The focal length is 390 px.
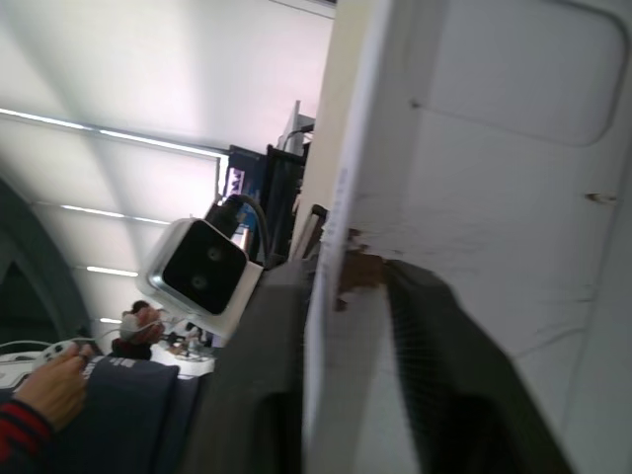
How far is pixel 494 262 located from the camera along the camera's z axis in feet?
0.364

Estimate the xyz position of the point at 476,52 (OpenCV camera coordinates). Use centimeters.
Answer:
(4.7, -5.2, 10.9)

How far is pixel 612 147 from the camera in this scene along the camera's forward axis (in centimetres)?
11.7

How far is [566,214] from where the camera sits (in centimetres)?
11.3

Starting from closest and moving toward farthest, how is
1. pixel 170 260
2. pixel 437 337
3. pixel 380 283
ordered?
pixel 437 337, pixel 380 283, pixel 170 260

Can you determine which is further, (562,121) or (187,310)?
(187,310)

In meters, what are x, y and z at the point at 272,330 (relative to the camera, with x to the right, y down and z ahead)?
(-0.006, 0.016, 0.065)

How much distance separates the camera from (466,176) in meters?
0.105

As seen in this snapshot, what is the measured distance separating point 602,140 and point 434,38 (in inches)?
2.40

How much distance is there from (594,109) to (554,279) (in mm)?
52

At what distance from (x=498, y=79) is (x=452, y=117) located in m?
0.016

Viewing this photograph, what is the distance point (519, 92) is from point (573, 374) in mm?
90

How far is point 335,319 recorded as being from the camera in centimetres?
10.1

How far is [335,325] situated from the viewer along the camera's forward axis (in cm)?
10.0

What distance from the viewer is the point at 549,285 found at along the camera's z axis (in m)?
0.114

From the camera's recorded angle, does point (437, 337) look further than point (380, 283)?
No

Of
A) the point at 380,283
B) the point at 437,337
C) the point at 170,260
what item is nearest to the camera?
the point at 437,337

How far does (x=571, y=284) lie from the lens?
0.394ft

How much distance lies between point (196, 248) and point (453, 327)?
17.1 centimetres

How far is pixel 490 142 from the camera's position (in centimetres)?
11.5

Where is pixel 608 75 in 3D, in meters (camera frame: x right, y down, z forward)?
(0.087, -0.047, 0.112)

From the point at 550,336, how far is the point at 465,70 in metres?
0.085

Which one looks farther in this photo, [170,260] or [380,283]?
[170,260]
